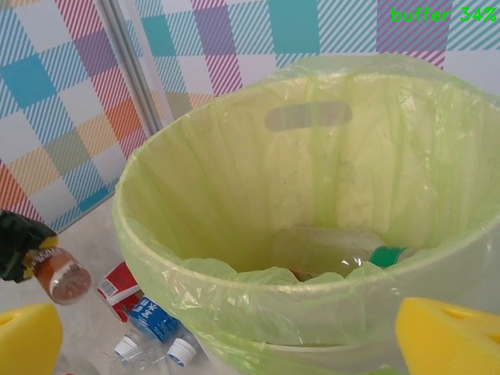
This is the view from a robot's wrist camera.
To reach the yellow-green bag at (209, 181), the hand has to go left.
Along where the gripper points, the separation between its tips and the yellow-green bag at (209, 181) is 10.3 inches.
